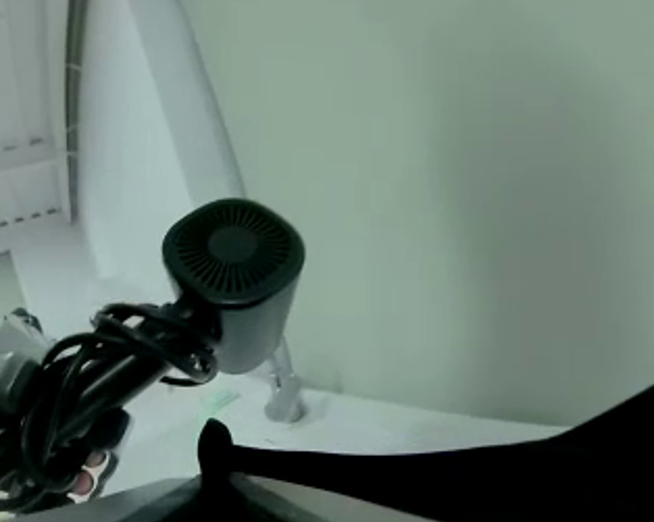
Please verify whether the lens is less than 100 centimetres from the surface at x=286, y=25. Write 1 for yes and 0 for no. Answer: 1
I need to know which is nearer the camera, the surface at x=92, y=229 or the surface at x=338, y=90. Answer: surface at x=338, y=90
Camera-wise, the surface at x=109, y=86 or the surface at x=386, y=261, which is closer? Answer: surface at x=386, y=261
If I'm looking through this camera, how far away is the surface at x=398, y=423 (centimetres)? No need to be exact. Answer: 45
